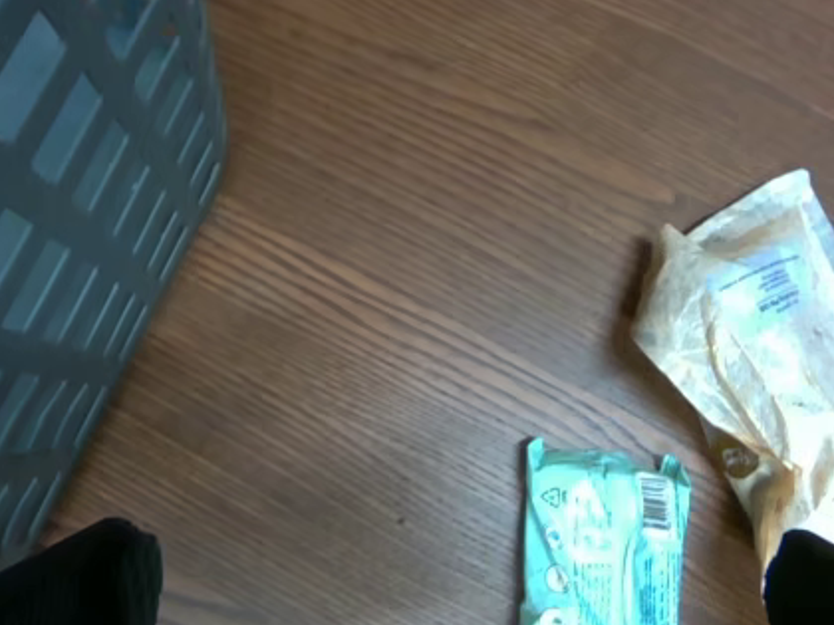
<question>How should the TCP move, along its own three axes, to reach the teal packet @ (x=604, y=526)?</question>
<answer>Right by 6.9 centimeters, down by 13.7 centimeters and forward by 15.4 centimeters.</answer>
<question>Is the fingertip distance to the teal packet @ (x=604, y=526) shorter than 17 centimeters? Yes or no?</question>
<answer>No.</answer>
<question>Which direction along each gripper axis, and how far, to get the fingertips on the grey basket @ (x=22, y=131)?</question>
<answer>Left by 9.5 centimeters, up by 5.0 centimeters and forward by 7.5 centimeters.</answer>
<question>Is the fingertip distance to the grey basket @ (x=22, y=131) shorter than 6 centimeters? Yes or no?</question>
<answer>No.</answer>
